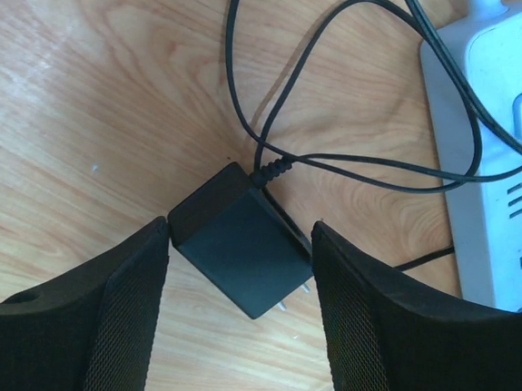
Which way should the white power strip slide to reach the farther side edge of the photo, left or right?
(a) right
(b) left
b
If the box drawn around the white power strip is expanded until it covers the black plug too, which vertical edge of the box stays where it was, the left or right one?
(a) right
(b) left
a
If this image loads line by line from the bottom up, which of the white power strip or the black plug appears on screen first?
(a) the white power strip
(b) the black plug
b
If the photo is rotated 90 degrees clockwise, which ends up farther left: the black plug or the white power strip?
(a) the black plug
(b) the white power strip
a
